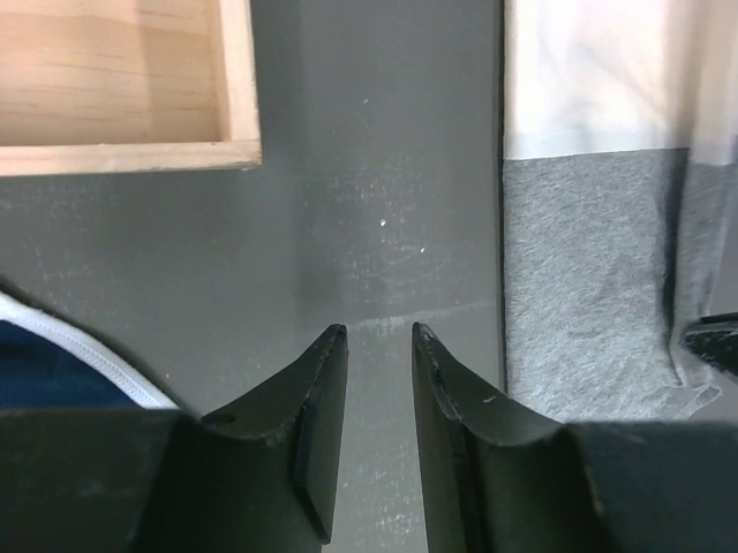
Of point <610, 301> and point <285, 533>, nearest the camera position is point <285, 533>.
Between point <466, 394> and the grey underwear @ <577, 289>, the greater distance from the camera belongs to the grey underwear @ <577, 289>.
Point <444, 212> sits 18.5 centimetres from the camera.
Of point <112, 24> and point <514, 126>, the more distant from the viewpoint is point <514, 126>.
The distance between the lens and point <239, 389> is 17.2 centimetres.
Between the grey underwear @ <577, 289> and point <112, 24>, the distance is 21.4 centimetres.
